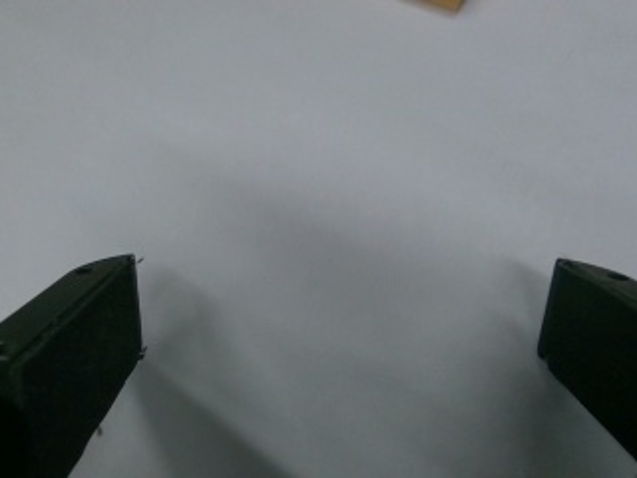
[INFO] pixel 536,110 depth value: 137 millimeters
[INFO] more distant of pixel 166,186 / pixel 476,387: pixel 166,186
[INFO] pixel 614,247/pixel 50,40 farther from lens: pixel 50,40
[INFO] pixel 259,210 ↔ pixel 614,247 distance: 93 millimeters
